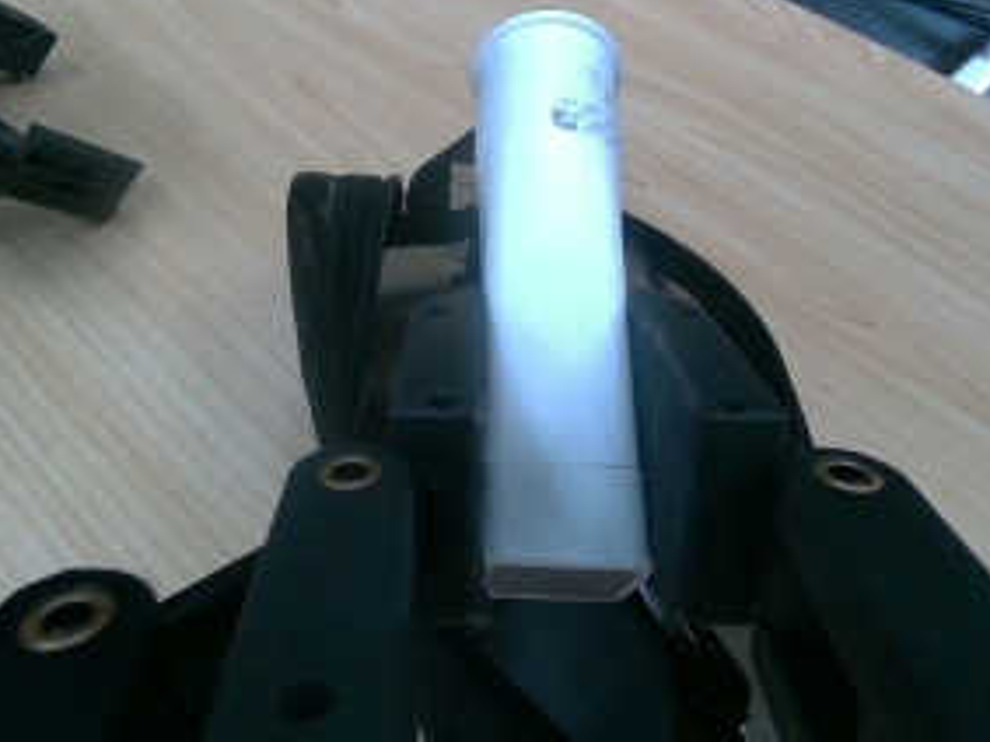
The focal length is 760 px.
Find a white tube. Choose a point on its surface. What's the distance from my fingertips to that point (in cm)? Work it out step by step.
Where the fingertips would meet: at (538, 365), depth: about 11.2 cm
White tube: at (550, 250), depth: about 11.2 cm
Forward = object depth - fingertip depth = 11.2 - 11.2 = 0.0 cm
Right of the fingertips: about 0.2 cm
Down from the fingertips: about -1.7 cm
Distance = sqrt(forward^2 + right^2 + down^2) = sqrt(0.0^2 + 0.2^2 + (-1.7)^2) = 1.7 cm
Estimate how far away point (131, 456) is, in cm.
20.9
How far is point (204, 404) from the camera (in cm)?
22.2
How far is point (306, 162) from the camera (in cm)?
29.3
